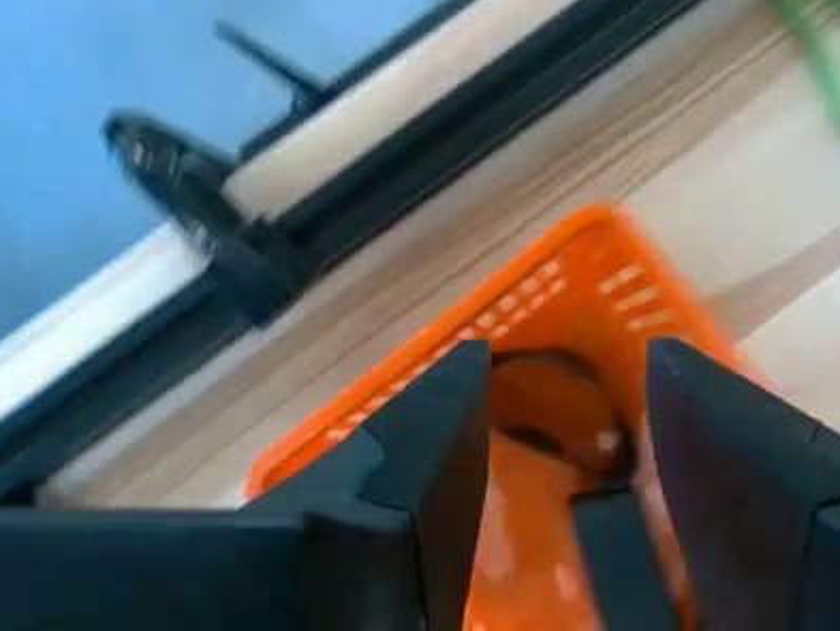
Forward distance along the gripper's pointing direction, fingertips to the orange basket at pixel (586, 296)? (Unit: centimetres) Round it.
Approximately 10 centimetres.

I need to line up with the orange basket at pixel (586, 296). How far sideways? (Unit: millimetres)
Around 12 millimetres to the right.

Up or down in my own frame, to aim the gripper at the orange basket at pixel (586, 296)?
It's down.

